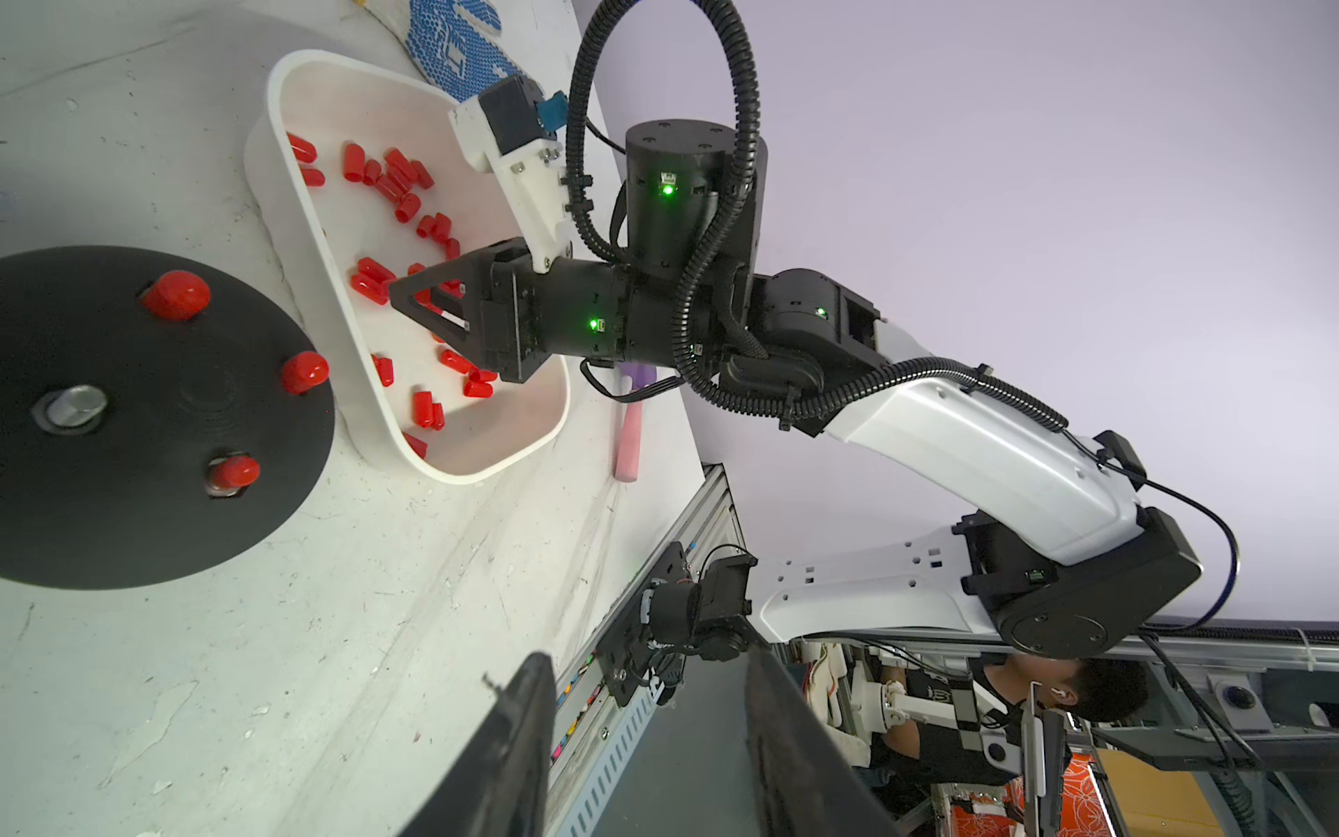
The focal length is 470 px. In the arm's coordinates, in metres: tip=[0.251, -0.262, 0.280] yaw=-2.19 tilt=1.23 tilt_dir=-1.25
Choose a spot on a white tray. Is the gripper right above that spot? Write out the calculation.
White tray: at (337, 100)
Going straight down, the gripper lands at: (178, 649)
Offset right in the image ≈ -0.025 m (measured in the arm's xy plane; from this camera angle, the point appears right of the landing spot)
Offset up in the image ≈ 0.295 m
Image right, in the arm's axes = (cos(yaw), sin(yaw)) = (cos(-2.19), sin(-2.19)) = (-0.580, -0.814)
Image up, in the arm's axes = (-sin(yaw), cos(yaw)) = (0.814, -0.580)
Move = offset right × image right + offset up × image up = -0.025 × (-0.580, -0.814) + 0.295 × (0.814, -0.580) = (0.255, -0.151) m
Target = tip + move = (0.251, -0.262) + (0.255, -0.151) = (0.506, -0.413) m
Length of the move = √(0.255² + (-0.151)²) = 0.296 m
Lined up (within 0.02 m)? 0.296 ≥ 0.02, so no
